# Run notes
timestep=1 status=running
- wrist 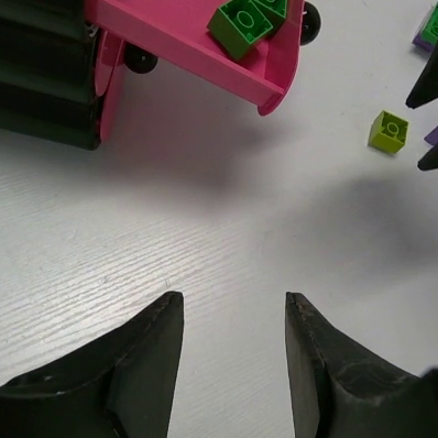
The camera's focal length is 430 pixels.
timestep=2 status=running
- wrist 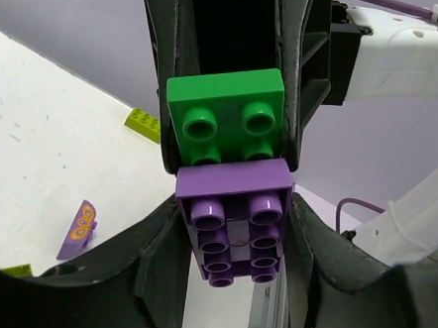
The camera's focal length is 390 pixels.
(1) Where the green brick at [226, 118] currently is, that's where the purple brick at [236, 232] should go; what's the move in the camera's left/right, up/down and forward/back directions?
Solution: Left by 0.2 cm; up by 3.5 cm; back by 1.5 cm.
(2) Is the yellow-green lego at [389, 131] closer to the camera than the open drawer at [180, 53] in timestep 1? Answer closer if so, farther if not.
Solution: Farther.
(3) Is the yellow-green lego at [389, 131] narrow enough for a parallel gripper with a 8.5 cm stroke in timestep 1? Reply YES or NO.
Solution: YES.
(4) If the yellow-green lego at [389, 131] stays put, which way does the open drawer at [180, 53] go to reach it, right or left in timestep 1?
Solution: Right.
